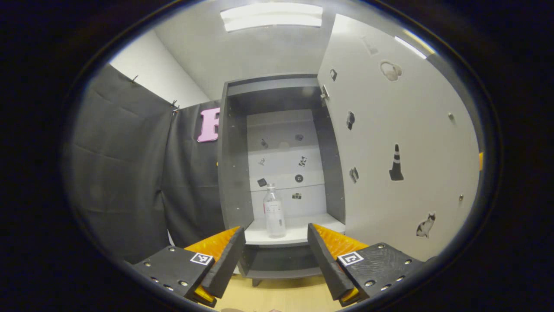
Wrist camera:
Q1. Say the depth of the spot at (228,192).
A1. about 39.9 centimetres

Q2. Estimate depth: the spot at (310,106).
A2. about 71.6 centimetres

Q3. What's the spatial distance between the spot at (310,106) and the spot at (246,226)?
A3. about 75.3 centimetres

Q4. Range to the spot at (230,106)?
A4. about 50.8 centimetres

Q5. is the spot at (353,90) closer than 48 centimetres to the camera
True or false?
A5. true

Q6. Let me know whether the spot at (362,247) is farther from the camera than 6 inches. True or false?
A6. false

